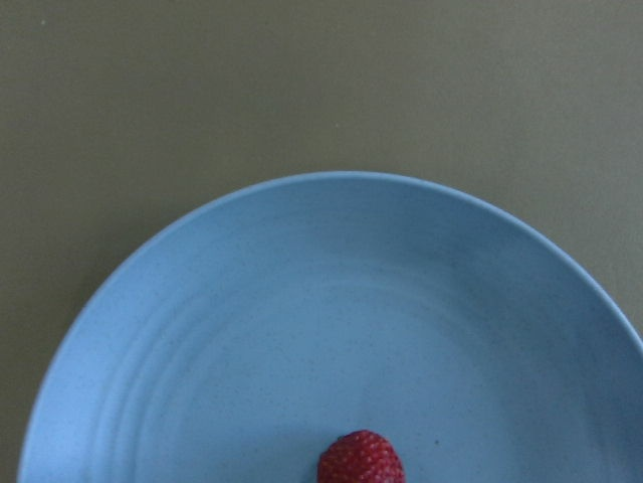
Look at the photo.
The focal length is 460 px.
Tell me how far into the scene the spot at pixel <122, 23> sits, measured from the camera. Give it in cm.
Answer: 21.8cm
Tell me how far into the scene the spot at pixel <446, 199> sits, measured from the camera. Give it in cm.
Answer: 16.7cm
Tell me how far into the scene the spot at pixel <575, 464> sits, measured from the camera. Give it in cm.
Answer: 16.6cm
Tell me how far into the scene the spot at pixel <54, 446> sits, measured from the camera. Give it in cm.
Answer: 16.1cm
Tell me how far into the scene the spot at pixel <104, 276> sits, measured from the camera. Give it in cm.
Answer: 19.9cm
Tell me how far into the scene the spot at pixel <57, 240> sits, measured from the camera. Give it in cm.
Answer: 20.3cm
